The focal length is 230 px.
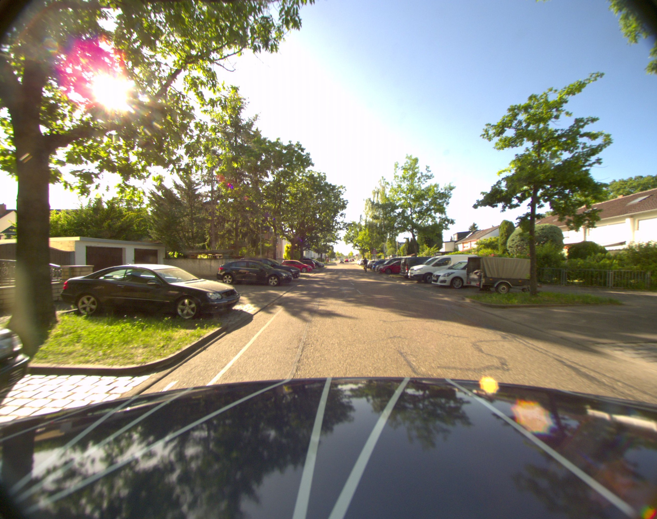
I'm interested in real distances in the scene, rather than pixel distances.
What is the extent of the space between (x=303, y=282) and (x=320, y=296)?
687 cm

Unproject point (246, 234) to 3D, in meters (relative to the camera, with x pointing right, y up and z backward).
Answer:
(-8.27, 2.70, -22.89)

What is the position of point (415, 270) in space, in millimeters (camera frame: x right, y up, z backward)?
(5564, -568, -14918)

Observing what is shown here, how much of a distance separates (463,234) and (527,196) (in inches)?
2349

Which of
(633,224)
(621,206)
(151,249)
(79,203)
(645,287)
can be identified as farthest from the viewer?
(621,206)

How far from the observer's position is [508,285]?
9.85 m

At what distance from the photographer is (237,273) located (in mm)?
13459

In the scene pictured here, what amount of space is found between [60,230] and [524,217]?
29458mm

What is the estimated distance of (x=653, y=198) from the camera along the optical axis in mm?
20437

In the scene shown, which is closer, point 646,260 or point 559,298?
point 559,298

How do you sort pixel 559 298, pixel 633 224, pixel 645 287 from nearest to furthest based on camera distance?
1. pixel 559 298
2. pixel 645 287
3. pixel 633 224

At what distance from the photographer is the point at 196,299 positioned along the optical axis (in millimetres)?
5942

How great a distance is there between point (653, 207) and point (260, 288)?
103 ft

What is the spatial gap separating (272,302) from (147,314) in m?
4.03

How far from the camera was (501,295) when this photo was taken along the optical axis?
28.9 feet

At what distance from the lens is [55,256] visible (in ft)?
37.9

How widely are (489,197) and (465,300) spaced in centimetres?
391

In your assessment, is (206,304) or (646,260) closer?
(206,304)

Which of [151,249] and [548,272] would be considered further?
[151,249]

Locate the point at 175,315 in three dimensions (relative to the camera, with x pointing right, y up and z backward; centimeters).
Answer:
(-397, -138, -593)

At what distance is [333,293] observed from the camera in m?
11.1

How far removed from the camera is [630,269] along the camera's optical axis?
1137 cm

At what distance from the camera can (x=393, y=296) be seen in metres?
10.1
